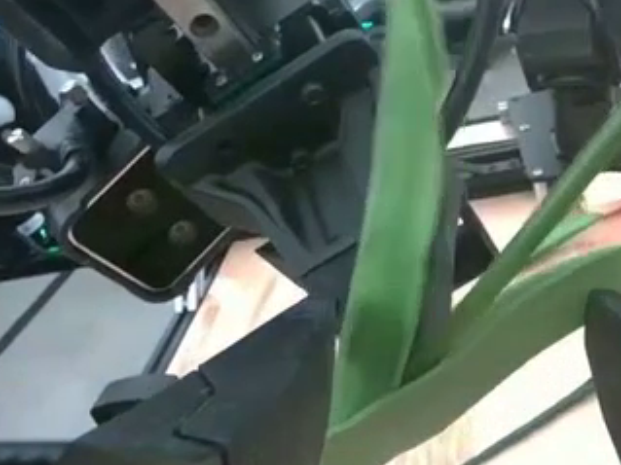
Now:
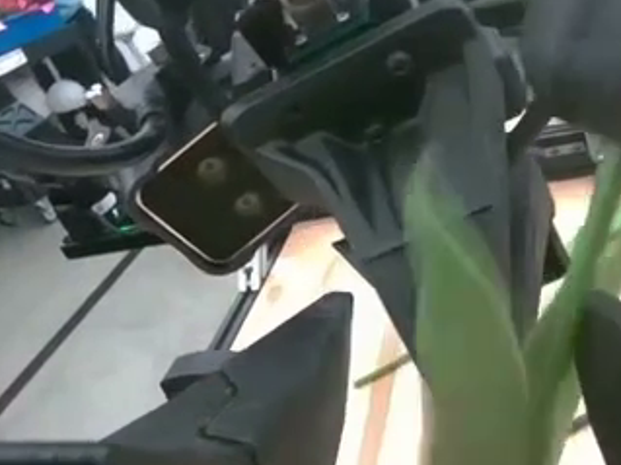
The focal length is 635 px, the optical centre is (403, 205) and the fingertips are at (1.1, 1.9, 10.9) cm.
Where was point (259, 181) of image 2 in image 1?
[192, 210]
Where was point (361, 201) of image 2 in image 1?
[293, 223]
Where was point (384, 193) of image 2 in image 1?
[313, 214]
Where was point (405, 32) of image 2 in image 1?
[316, 64]
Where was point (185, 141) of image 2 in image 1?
[112, 174]
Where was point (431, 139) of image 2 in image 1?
[352, 161]
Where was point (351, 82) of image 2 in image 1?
[271, 114]
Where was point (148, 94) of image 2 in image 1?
[70, 133]
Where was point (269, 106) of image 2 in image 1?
[199, 144]
